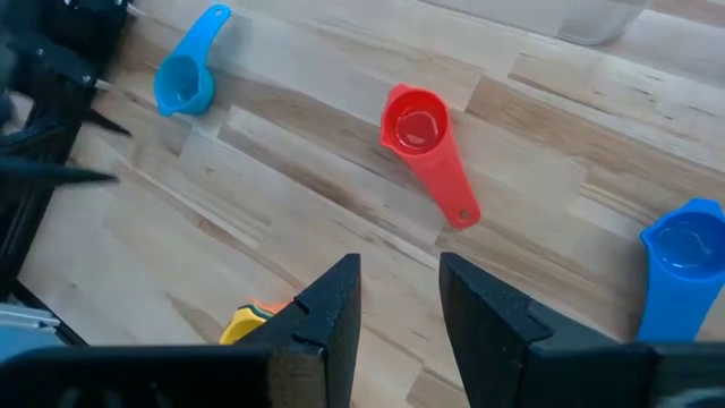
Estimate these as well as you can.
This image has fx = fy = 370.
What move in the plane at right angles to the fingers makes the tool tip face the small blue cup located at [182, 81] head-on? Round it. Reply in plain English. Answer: Move 23 centimeters to the left and 4 centimeters up.
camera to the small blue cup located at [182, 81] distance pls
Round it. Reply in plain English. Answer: Looks like 42 centimeters.
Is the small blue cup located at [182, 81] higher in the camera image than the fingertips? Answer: Yes.
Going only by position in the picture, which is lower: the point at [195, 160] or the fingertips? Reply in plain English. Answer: In the picture, the fingertips appear lower than the point at [195, 160].
